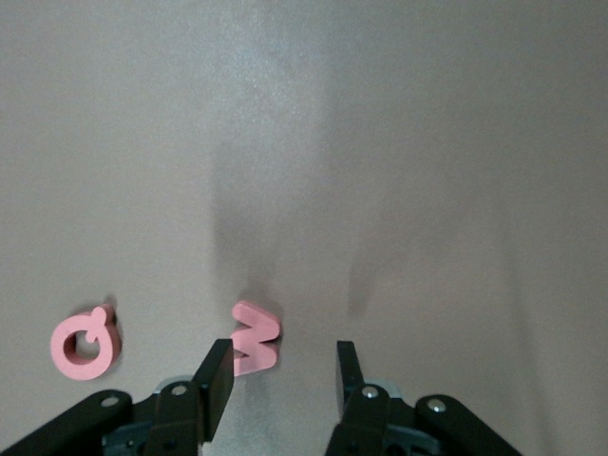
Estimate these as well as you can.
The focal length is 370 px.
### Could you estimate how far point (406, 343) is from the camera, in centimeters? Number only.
18

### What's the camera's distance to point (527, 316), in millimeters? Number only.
179

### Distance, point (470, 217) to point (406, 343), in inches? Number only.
3

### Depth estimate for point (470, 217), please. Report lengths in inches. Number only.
7

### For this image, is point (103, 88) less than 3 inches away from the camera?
No.

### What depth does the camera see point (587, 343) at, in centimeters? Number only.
18

